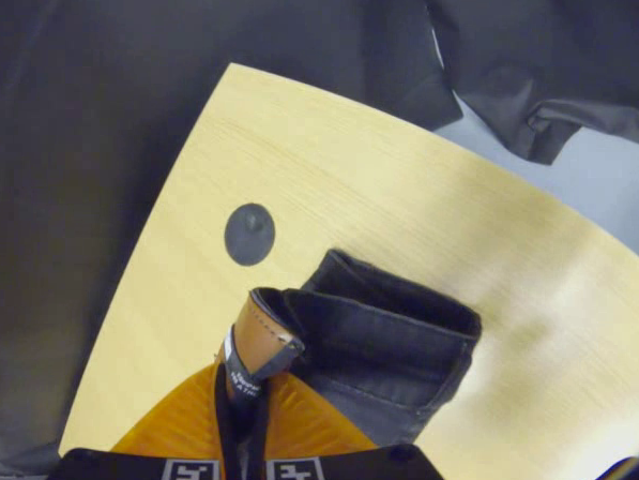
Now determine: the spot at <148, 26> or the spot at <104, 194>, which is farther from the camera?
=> The spot at <104, 194>.
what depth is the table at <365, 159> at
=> 0.247 metres.
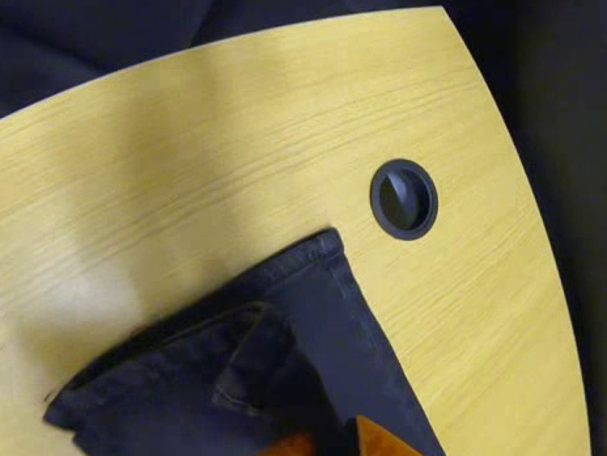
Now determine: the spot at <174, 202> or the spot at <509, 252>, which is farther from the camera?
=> The spot at <509, 252>.
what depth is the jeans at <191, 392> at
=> 0.183 metres.
